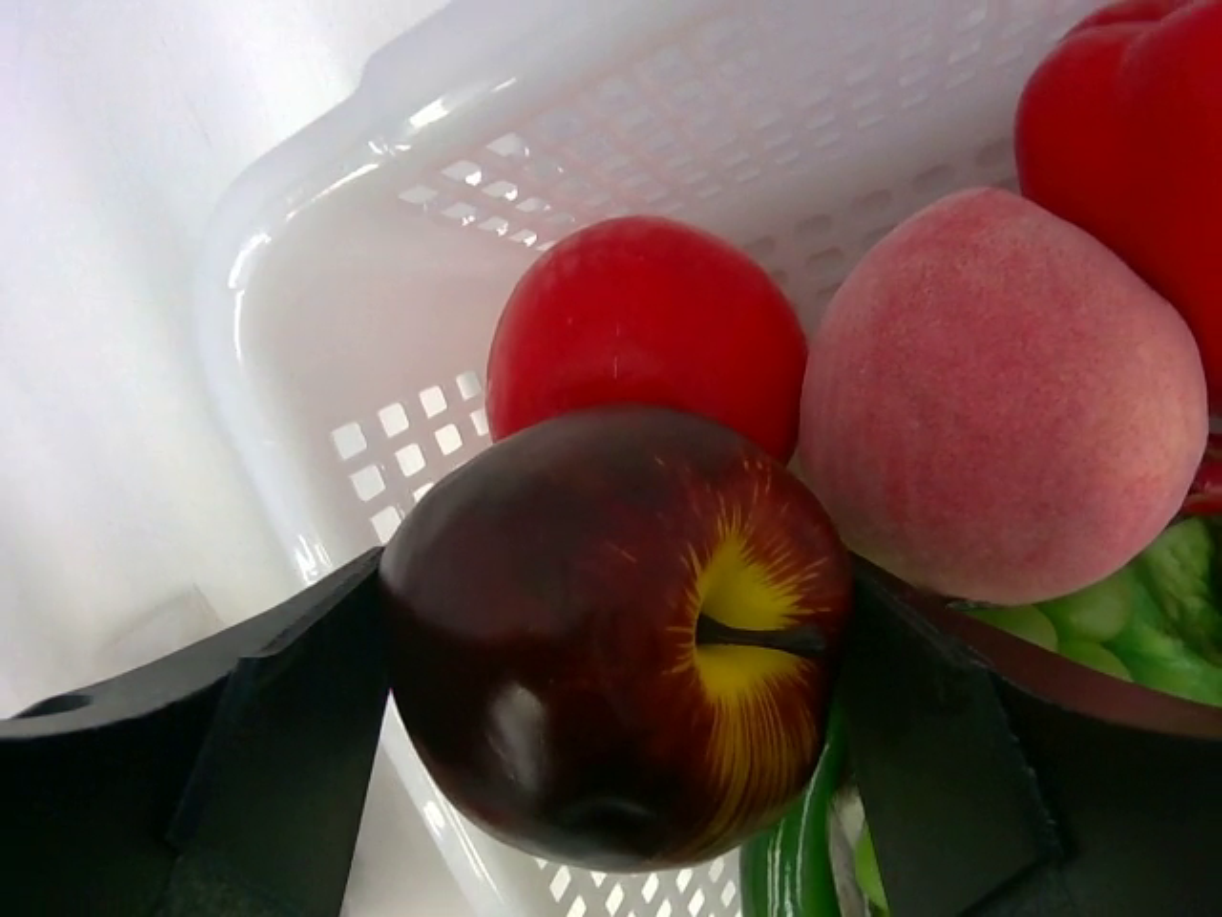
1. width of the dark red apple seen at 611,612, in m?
0.072 metres
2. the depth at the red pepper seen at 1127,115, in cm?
12.6 centimetres
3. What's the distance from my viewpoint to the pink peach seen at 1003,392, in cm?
12.0 centimetres
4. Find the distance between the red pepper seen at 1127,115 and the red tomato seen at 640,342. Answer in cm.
9.3 centimetres
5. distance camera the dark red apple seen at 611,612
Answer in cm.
10.1 centimetres
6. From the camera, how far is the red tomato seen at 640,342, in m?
0.151 metres
